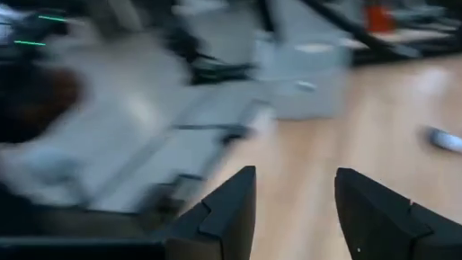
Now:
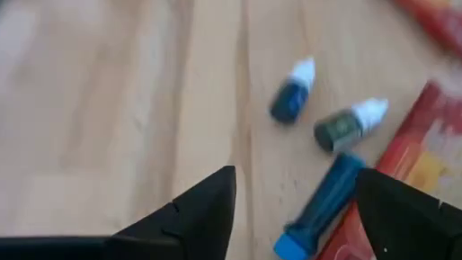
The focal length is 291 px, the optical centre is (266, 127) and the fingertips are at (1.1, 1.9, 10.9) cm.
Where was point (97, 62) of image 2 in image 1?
[273, 202]
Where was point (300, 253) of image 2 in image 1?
out of view
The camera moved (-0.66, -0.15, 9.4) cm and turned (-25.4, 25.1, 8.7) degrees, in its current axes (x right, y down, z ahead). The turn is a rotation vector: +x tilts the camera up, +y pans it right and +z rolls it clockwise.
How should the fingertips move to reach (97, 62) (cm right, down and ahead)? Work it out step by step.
Match in image 1: (273, 202)
Lens distortion: small
With the camera's turn undone = (273, 202) rotated by (25.4, -25.1, -8.7) degrees = (139, 78)
Disparity in x = 139 - 97 = 42 px
Pixels from centre = 139 - 266 = -127 px
Depth = (focal length * move right - pixels from centre * move ahead) / disparity = (291 * (-0.66) - (-127) * 9.4) / 42 = (-192.06 - (-1193.8)) / 42 = 1001.74 / 42 = 23.9 cm
Right of the camera: about -14.1 cm
Down from the camera: about -5.4 cm
Offset = (right, down, depth) - fingertips = (-14.1, -5.4, 23.9) - (1.1, 1.9, 10.9) = (-15.2, -7.3, 13.0) cm
Between the fingers? no
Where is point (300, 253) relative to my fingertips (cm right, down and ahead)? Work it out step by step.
Match in image 1: out of view, so can't triangulate
Estimated depth: about 14.0 cm
Right of the camera = (x - centre x) * depth / focal length = (300 - 266) * 14.0 / 291 = 1.6 cm
Down from the camera = (y - centre y) * depth / focal length = (253 - 127) * 14.0 / 291 = 6.1 cm
Offset = (right, down, depth) - fingertips = (1.6, 6.1, 14.0) - (1.1, 1.9, 10.9) = (0.5, 4.2, 3.1) cm
Between the fingers? no
